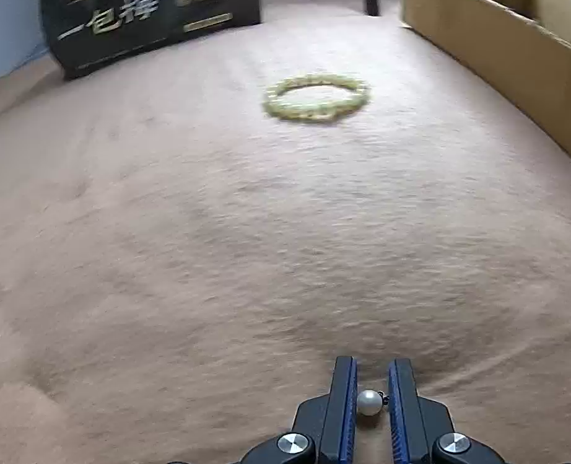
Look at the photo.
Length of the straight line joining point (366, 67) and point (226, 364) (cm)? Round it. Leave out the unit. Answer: 22
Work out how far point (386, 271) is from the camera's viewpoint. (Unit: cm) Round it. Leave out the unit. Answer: 14
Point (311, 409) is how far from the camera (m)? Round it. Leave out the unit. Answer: 0.09
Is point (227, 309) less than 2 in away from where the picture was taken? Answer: no
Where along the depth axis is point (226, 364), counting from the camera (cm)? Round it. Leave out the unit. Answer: 12
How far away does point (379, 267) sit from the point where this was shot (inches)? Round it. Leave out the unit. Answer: 5
